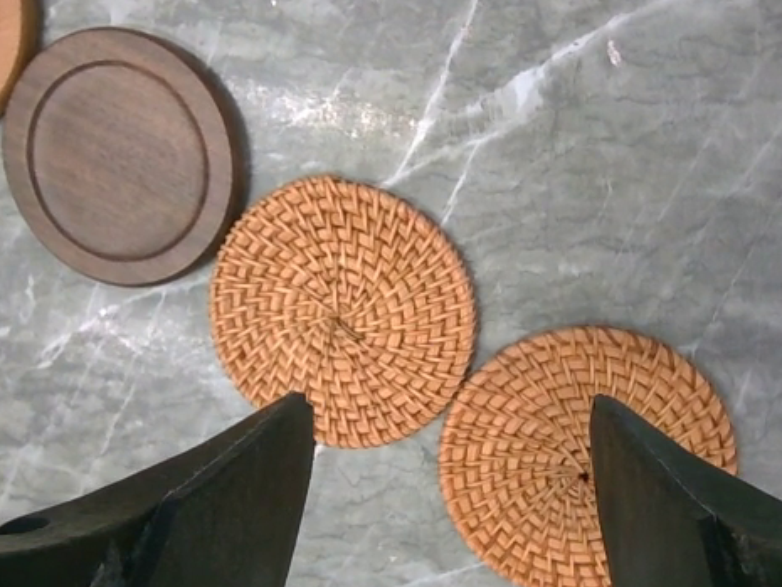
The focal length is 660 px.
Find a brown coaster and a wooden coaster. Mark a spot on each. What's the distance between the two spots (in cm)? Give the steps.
Brown coaster: at (515, 460), depth: about 24.1 cm
Wooden coaster: at (121, 148), depth: about 23.2 cm
Offset in the image plane: about 17.9 cm
Depth offset = 24.1 - 23.2 = 0.9 cm
Total distance = sqrt(offset in the image plane^2 + depth offset^2) = sqrt(17.9^2 + 0.9^2) = 17.9 cm
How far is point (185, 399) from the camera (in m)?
0.258
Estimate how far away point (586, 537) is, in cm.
24.5
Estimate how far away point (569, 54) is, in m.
0.214
